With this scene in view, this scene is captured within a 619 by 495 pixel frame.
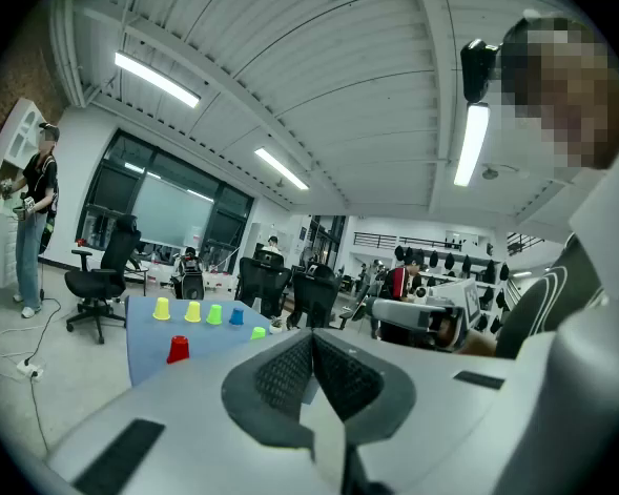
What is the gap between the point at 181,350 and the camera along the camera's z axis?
31.6 cm

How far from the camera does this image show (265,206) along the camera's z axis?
4159 mm

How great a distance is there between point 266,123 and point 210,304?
6.875 feet

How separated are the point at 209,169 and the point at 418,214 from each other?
15.392 feet

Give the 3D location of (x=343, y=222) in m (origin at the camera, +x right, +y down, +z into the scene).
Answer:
(1.175, -0.886, 5.444)

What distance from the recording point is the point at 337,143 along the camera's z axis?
2036 mm

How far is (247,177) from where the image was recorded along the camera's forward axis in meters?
3.514

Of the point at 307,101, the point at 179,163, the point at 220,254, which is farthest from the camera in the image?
the point at 220,254

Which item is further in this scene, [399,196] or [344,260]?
[344,260]

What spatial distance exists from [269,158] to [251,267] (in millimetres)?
1666

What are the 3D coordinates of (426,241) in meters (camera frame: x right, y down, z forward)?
(4.520, -0.254, 5.352)

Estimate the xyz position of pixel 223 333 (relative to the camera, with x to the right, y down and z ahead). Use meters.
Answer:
(-0.372, 0.373, 0.585)

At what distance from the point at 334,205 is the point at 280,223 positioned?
169.9cm

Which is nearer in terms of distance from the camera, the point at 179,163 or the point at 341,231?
the point at 179,163

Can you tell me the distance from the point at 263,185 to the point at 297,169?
142.5cm

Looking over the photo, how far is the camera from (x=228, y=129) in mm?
2068

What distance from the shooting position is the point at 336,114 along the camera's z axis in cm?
154.0

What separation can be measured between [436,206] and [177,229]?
214.77 inches

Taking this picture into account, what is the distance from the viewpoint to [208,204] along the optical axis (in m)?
3.296

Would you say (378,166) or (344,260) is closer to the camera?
(378,166)

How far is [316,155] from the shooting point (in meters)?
2.392

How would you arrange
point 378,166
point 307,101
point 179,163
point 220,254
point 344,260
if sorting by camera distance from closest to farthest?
point 307,101 < point 378,166 < point 179,163 < point 220,254 < point 344,260

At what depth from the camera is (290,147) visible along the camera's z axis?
2.088 meters
